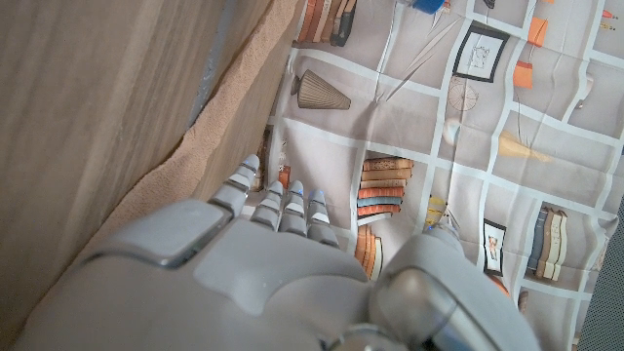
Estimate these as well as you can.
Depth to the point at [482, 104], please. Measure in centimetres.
49.1 centimetres
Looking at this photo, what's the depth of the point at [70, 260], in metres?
0.131 metres
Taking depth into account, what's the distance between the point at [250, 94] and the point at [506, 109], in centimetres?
55.5 centimetres
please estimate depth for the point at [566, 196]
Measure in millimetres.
523 millimetres
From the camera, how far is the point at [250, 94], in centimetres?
32.6 centimetres
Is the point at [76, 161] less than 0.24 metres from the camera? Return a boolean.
true
